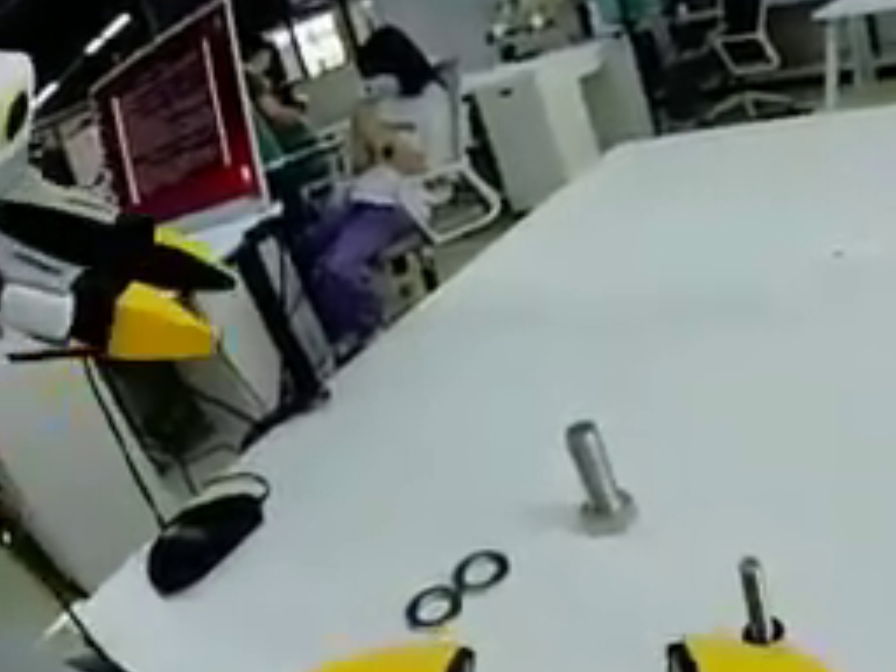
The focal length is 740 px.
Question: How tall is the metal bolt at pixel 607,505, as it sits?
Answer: 6.0 centimeters

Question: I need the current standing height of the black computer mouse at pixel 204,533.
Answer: 2.8 centimeters

